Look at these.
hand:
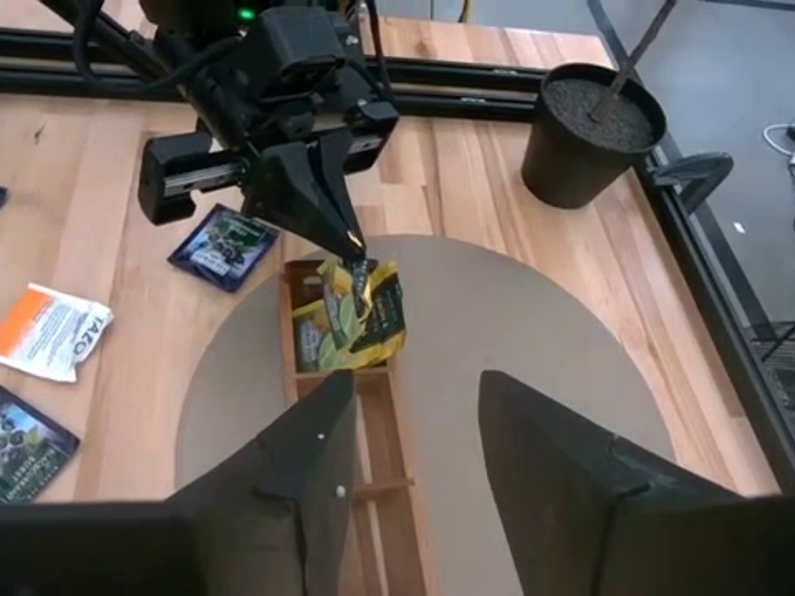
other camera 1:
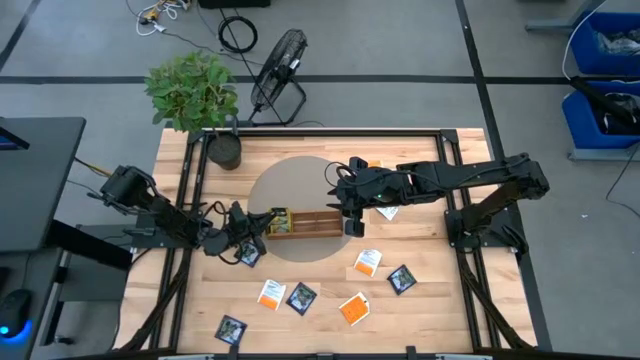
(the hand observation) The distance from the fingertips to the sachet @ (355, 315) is 0.251 m.
